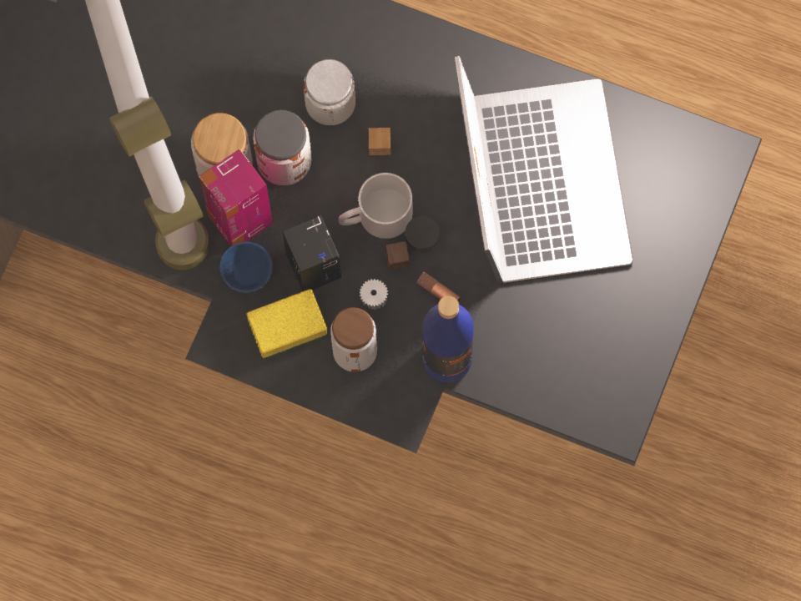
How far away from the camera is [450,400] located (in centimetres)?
565.9

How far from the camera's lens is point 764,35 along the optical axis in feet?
19.183

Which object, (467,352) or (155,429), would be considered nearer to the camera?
(467,352)

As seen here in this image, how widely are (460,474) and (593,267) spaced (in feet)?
2.929

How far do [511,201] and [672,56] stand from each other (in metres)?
1.078

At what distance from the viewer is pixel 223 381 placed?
5.673 metres

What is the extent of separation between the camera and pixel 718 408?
5.650 m

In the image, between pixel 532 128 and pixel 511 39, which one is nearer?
pixel 532 128

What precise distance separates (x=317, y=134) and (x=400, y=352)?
0.381 metres

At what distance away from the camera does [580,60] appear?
19.150 feet

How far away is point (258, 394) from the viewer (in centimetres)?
566.6

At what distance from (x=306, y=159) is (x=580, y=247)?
44.8 cm

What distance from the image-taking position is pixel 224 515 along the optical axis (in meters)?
5.604

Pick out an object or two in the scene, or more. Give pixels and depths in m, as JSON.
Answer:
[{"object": "block", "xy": [397, 255], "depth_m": 4.814}, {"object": "bottle", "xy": [447, 340], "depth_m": 4.593}]

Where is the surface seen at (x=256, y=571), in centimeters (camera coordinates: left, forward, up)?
(25.9, 557.6, -48.7)

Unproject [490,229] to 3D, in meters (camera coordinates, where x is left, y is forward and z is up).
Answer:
(-0.137, 4.725, 0.107)

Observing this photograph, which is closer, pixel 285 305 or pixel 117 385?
pixel 285 305

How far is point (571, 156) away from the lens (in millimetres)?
4880
